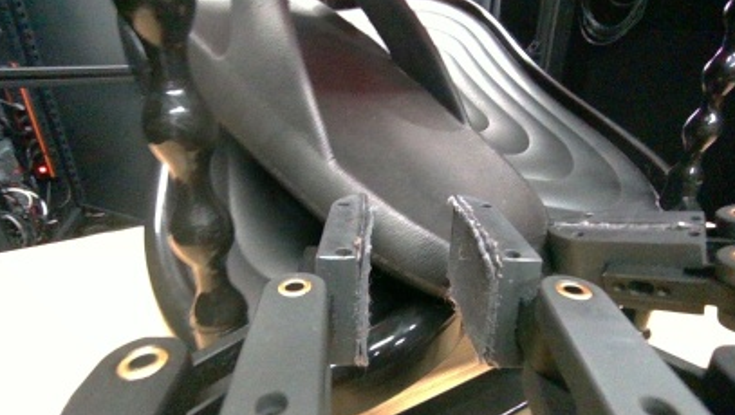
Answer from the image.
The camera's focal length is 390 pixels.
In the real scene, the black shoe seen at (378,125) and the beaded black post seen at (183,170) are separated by 87 millimetres, point to point.
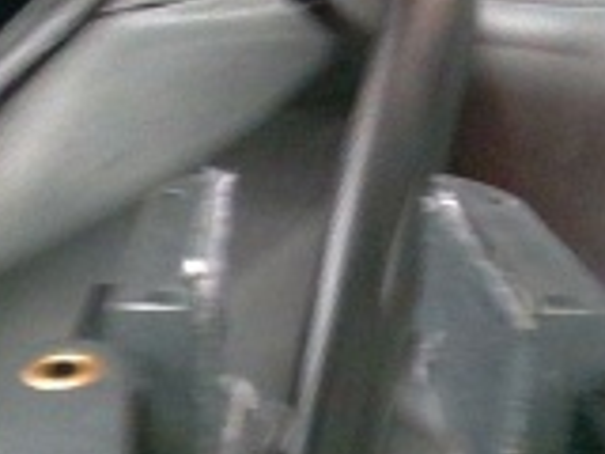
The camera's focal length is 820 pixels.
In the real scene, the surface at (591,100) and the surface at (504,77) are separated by 22 millimetres, point to point.
